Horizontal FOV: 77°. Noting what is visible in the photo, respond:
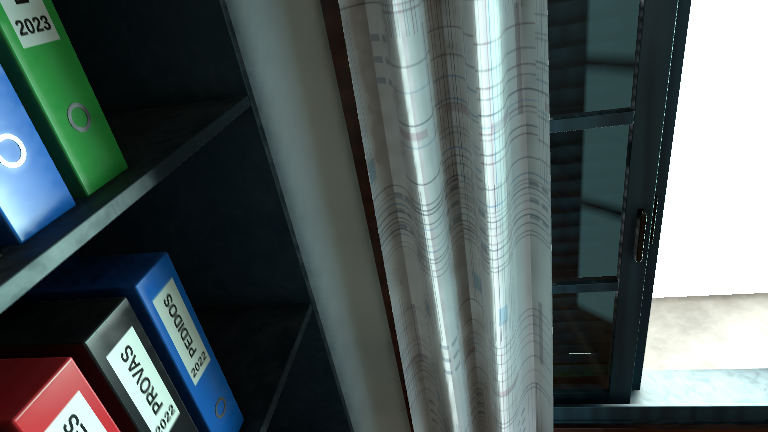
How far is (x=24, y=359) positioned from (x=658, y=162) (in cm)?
88.8

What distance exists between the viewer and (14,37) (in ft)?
1.332

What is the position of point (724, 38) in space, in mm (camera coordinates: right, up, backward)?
(1408, 734, -1986)

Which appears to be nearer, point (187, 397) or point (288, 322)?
point (187, 397)

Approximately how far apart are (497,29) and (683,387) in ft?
3.223

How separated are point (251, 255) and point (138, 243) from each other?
8.97 inches

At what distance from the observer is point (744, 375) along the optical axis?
1.102 metres

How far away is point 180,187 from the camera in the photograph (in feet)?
2.816

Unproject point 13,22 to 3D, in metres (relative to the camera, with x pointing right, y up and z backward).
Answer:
(-0.314, 0.164, -0.406)

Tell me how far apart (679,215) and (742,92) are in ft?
2.056

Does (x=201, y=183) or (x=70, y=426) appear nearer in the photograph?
(x=70, y=426)

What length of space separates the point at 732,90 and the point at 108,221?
8.100 feet

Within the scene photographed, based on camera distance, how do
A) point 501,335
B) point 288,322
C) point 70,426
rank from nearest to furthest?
point 70,426
point 501,335
point 288,322

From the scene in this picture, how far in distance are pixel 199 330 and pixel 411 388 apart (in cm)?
48.8

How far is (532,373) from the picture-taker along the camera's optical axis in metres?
0.947

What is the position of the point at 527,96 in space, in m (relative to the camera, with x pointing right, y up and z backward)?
(0.204, 0.170, -0.684)

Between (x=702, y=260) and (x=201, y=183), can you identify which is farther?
(x=702, y=260)

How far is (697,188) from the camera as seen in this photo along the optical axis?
7.614 feet

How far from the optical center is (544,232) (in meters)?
0.757

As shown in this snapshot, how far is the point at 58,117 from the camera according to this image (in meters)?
0.443

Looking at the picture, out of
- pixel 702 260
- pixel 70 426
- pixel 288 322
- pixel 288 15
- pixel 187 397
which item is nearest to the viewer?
pixel 70 426

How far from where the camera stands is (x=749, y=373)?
1.104m

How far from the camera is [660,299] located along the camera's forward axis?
264.4cm
